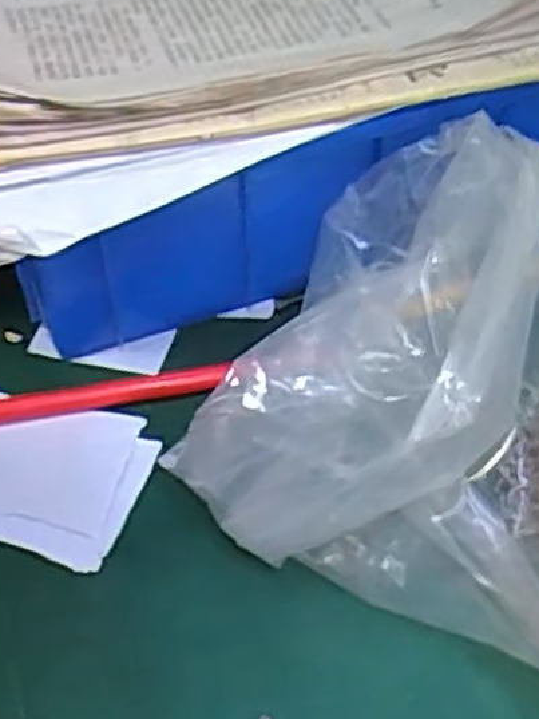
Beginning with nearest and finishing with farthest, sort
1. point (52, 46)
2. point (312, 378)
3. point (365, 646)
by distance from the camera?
point (312, 378) → point (365, 646) → point (52, 46)

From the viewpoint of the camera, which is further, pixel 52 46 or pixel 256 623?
pixel 52 46

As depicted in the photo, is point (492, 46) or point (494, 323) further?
point (492, 46)

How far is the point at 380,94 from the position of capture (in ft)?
1.095

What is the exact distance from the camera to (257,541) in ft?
1.014

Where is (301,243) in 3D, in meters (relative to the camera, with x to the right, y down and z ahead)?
(0.013, -0.047, 0.389)

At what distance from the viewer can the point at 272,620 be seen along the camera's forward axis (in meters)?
0.307

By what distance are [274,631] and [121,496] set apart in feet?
0.239

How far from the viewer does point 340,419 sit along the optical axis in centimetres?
27.3

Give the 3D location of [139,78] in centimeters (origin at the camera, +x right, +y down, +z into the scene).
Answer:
(-4.4, -9.5, 33.0)

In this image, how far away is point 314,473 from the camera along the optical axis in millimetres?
283

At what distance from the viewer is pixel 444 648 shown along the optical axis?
0.302 m

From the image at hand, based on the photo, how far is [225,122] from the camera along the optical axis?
1.067ft

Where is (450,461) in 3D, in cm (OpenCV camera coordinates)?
(5.2, 2.9, 27.6)

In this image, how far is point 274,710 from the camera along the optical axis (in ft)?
0.948

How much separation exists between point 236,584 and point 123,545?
42mm

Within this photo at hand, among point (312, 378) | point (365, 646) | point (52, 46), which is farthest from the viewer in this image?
point (52, 46)

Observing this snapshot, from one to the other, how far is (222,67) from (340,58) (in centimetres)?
4.2

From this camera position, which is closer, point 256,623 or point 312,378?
point 312,378

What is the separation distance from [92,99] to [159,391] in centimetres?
10.9

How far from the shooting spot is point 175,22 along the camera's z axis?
361 millimetres

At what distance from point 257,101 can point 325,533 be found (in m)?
0.147

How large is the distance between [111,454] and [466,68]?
0.187 metres
